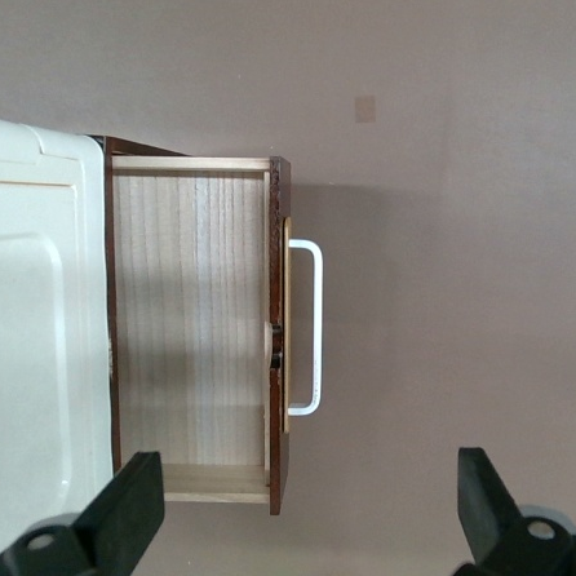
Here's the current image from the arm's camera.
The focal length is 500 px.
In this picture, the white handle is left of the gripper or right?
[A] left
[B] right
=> [A] left
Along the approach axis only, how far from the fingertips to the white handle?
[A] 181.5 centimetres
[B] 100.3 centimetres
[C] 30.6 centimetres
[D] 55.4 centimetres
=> [C] 30.6 centimetres
